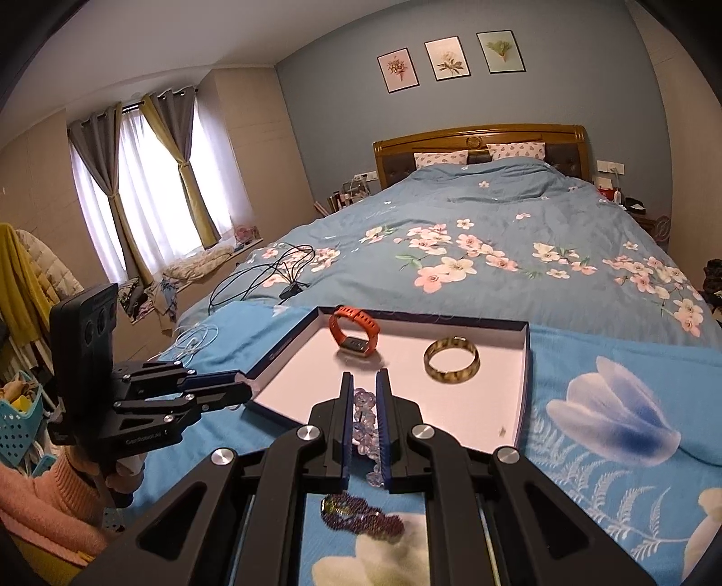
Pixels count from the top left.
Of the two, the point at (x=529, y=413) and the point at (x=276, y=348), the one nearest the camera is the point at (x=529, y=413).
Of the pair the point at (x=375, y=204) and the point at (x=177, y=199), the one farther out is the point at (x=177, y=199).
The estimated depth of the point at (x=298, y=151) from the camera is 2.63 metres.
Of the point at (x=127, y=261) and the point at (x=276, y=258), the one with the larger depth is the point at (x=127, y=261).
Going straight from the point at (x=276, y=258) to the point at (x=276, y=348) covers 0.86 metres.
